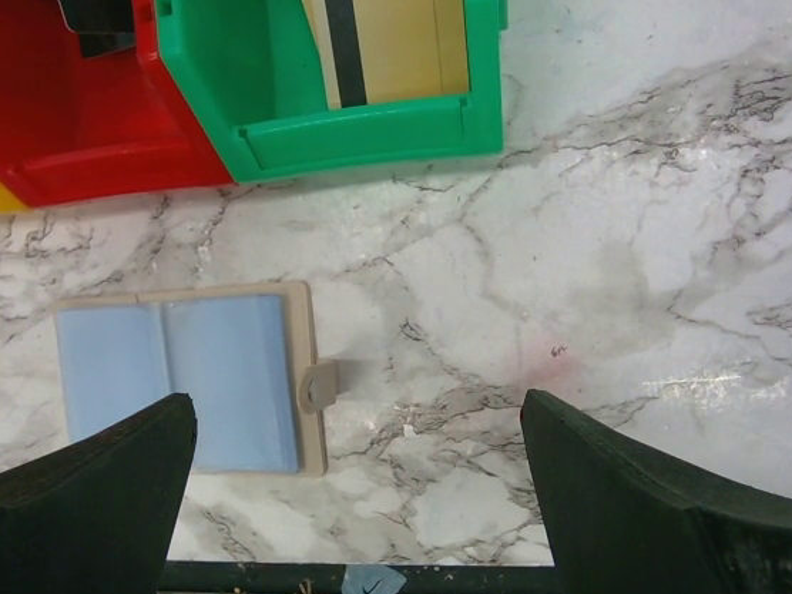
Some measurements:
the green tray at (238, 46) horizontal side vs hand: left
jaw tips to the green tray forward along the gripper's pointing direction: 16.8 centimetres
